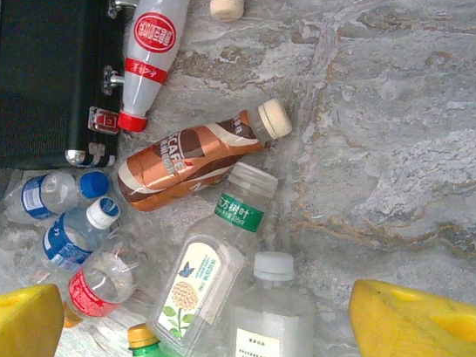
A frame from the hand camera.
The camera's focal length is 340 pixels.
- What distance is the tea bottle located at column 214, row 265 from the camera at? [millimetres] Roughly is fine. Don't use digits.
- two hundred sixty-four millimetres
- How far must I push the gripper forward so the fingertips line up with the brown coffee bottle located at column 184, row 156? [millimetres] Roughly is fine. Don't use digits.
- two hundred one millimetres
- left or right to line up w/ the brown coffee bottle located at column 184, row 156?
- left
